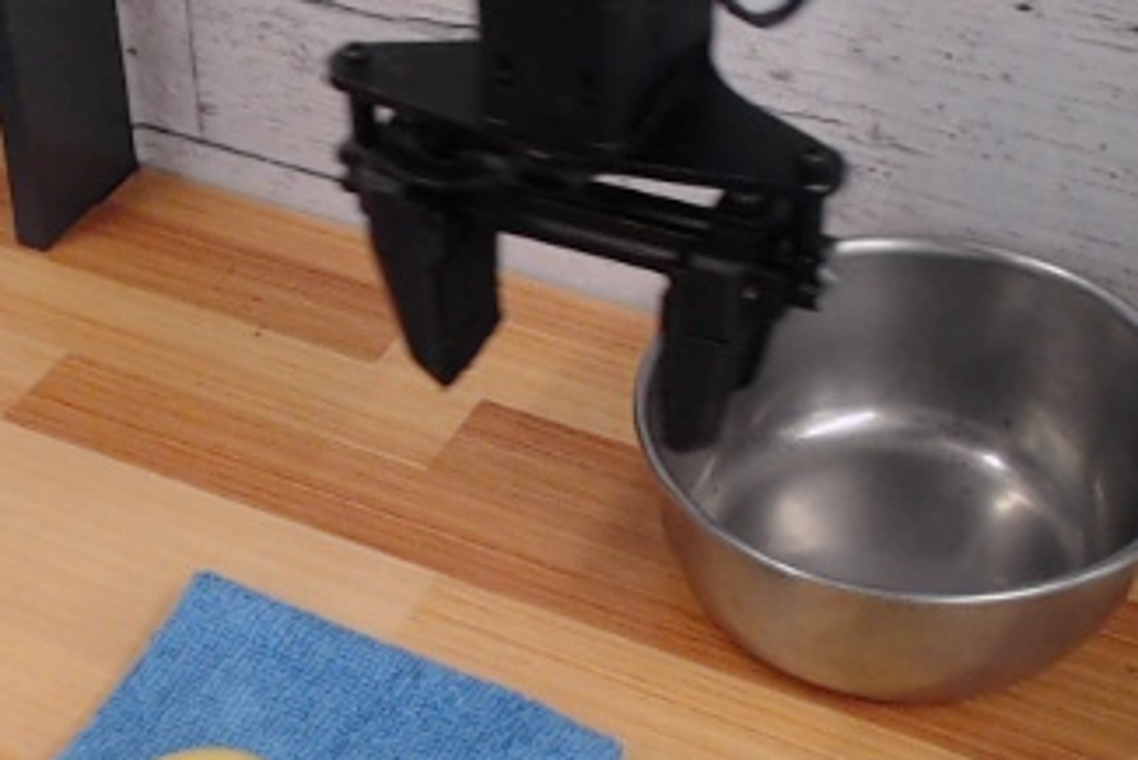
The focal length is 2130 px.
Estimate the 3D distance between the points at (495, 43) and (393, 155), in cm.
4.2
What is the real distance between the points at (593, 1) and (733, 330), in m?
0.067
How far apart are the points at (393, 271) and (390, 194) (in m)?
0.019
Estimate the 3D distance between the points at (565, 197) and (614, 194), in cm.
0.9
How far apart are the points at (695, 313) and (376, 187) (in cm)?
6.8
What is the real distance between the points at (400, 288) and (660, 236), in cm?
5.8
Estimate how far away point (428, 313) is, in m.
0.430
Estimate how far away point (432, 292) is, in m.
0.426
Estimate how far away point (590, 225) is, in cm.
40.4
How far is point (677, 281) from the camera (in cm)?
39.0
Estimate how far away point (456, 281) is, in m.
0.435
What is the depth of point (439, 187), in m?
0.414
